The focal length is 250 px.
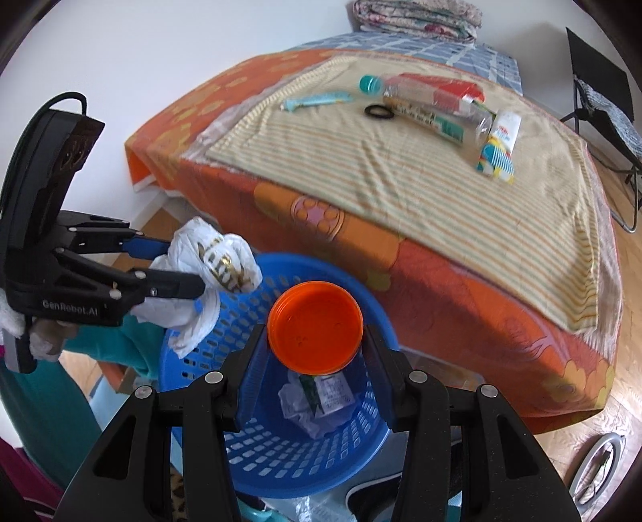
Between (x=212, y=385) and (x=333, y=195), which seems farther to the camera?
(x=333, y=195)

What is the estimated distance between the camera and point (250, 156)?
27.2 centimetres

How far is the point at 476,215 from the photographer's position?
186 millimetres

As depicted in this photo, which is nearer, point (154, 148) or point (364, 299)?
point (364, 299)

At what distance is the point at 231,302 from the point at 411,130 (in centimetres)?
30.9

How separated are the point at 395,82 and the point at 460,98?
10.2 centimetres

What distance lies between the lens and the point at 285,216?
23.4cm

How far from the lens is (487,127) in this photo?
0.20 metres

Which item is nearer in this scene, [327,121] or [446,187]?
[446,187]

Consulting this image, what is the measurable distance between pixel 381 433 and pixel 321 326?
5.10 inches

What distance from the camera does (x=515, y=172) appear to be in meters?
0.20

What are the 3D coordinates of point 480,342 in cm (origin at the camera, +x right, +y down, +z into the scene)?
(14.3, 6.6, 17.3)

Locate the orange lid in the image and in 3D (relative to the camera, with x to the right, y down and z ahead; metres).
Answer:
[316,327], at (0.000, 0.028, 0.111)

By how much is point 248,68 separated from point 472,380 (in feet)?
3.39

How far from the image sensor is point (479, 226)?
0.593ft

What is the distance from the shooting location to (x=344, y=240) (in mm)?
204

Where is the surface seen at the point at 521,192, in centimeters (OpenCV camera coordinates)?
(21.8, -7.8, 18.6)

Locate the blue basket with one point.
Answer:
(193, 357)

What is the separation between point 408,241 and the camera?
19.0 cm
